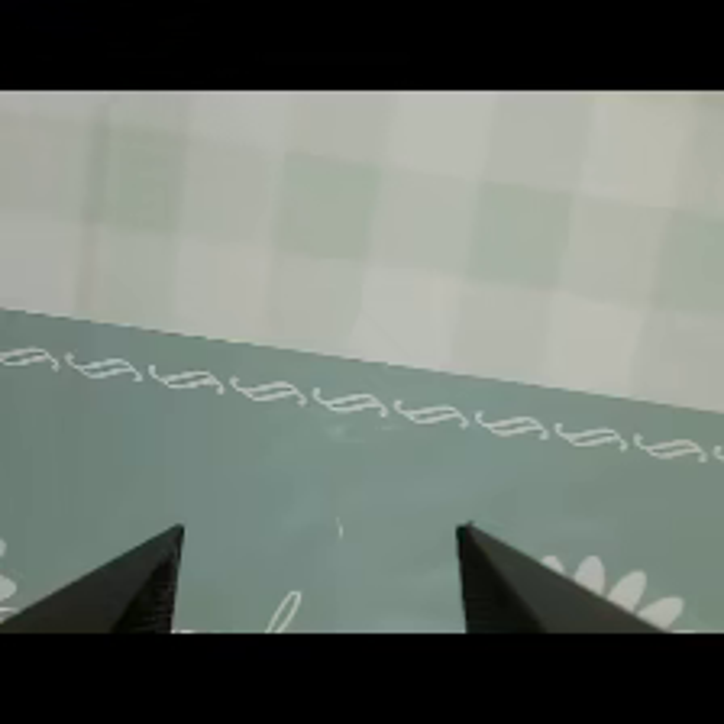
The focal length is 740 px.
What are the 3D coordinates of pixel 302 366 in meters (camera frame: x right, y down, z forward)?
(-0.005, -0.015, 0.319)

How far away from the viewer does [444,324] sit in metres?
0.32

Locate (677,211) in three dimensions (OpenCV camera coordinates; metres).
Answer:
(0.152, -0.080, 0.311)

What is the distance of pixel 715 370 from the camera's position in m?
0.32

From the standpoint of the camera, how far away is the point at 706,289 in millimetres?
316

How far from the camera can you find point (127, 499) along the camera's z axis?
1.079ft

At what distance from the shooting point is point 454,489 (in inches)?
12.90

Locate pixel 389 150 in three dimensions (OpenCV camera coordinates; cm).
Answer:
(3.1, -10.4, 30.5)

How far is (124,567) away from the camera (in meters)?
0.16

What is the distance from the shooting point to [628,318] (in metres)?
0.32

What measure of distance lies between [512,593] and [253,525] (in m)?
0.19

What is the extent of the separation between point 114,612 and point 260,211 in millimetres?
205

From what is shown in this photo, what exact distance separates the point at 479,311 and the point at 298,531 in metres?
0.12

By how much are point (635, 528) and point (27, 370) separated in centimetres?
27.6

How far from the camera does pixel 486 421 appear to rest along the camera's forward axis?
0.32 m

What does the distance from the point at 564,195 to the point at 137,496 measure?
22.4cm

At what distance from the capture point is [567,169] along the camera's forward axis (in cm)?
30.8

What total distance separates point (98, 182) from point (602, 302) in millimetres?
217
